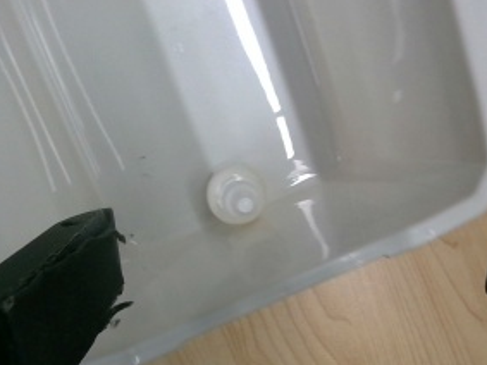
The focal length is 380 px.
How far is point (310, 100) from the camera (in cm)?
23.9
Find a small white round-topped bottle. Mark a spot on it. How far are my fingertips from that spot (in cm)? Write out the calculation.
Where the fingertips would meet: pixel (302, 221), depth ~ 11.2 cm
Small white round-topped bottle: pixel (236, 197), depth ~ 23.4 cm
Ahead = object depth - fingertip depth = 23.4 - 11.2 = 12.2 cm
Right of the fingertips ~ -3.1 cm
Down from the fingertips ~ -0.8 cm
Total distance = sqrt(ahead**2 + right**2 + down**2) = sqrt(12.2**2 + (-3.1)**2 + (-0.8)**2) = 12.6 cm
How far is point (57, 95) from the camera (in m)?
0.214
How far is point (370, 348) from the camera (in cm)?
26.8
